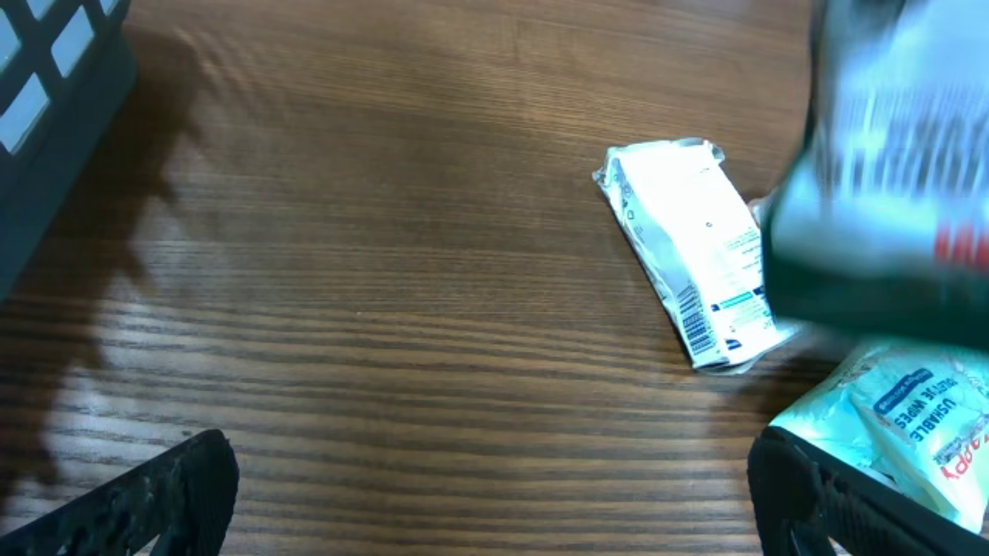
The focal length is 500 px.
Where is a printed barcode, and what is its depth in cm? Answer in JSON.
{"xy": [699, 334], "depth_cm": 22.9}
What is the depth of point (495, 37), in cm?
32.0
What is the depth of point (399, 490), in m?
0.18
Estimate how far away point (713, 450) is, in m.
0.21
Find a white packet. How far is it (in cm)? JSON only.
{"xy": [677, 206], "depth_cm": 24.2}
